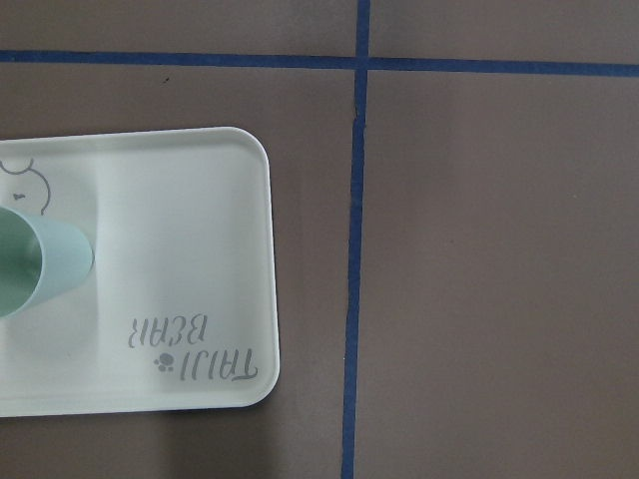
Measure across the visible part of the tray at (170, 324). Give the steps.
Actual size: about 22.5 cm
Edges: (128, 133), (140, 410)
Apparent size = sqrt((140 - 128)^2 + (410 - 133)^2) = 277 px
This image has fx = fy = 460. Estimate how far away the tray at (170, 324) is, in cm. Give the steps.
Depth = focal length * actual size / apparent size = 460 * 22.5 / 277 = 37.4 cm
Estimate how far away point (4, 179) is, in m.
0.378
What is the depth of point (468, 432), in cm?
37.6
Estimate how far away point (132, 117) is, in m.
0.378
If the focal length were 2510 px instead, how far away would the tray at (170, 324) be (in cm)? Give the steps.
Depth = focal length * actual size / apparent size = 2510 * 22.5 / 277 = 203.9 cm
